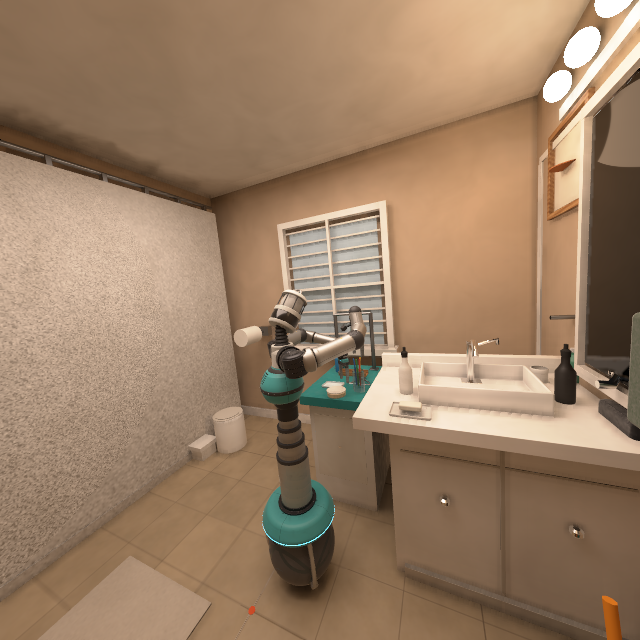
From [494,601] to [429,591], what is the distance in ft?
0.86

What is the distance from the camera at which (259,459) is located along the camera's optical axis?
2.26 m

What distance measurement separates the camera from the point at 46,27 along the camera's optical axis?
1.02 metres

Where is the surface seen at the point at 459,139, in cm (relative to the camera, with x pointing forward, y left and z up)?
(189.0, -103.3, 133.7)

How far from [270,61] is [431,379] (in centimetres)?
188.3

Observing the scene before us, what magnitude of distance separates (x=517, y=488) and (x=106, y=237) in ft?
8.98

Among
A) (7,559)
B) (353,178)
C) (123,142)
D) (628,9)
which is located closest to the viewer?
(628,9)

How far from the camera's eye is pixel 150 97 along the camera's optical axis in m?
1.41

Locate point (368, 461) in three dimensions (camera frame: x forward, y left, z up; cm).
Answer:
(160.6, -30.5, -89.0)

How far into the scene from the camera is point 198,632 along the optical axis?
44.23 inches

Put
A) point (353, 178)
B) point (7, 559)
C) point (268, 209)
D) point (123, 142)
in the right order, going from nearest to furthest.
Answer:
point (7, 559)
point (123, 142)
point (353, 178)
point (268, 209)

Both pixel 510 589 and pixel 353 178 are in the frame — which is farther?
pixel 353 178

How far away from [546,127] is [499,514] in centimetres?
215.9

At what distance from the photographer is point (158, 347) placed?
6.944 ft

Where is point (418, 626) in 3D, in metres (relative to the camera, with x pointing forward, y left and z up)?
(1.077, -0.415, -1.293)

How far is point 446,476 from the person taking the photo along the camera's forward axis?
3.695ft

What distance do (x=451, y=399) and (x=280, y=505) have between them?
97.8cm

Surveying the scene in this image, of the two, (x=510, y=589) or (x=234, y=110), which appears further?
(x=234, y=110)

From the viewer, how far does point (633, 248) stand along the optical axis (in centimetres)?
88.0

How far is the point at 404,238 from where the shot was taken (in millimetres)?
2143

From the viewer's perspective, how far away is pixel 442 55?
4.326 feet

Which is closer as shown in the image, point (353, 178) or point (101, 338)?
point (101, 338)

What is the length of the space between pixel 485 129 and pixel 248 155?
1.79 m
